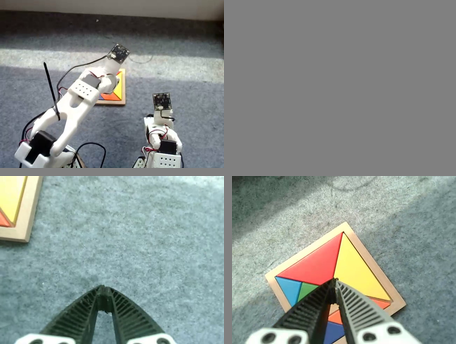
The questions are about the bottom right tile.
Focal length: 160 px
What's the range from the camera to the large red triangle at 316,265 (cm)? 18.9 cm
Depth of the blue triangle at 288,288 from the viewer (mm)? 188 mm
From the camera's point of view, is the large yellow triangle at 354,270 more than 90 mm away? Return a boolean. true
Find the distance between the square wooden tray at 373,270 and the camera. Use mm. 184 mm
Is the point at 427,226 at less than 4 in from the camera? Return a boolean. false
